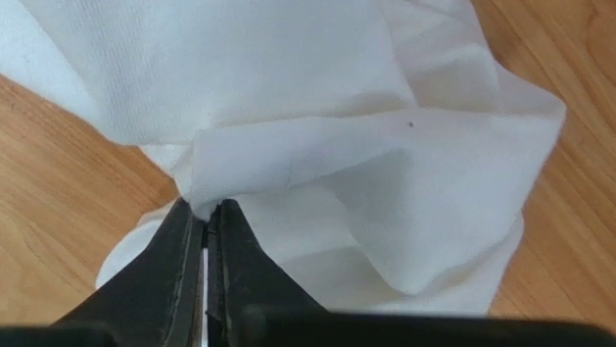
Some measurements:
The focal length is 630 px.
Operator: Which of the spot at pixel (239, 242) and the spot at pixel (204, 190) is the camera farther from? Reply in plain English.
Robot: Of the spot at pixel (239, 242) and the spot at pixel (204, 190), the one farther from the camera is the spot at pixel (204, 190).
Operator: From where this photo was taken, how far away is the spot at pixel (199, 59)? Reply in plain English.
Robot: From where the picture was taken, the spot at pixel (199, 59) is about 14.2 cm away.
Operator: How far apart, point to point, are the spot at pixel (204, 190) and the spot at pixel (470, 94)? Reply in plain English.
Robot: The actual distance between the spot at pixel (204, 190) and the spot at pixel (470, 94) is close to 8.1 cm.
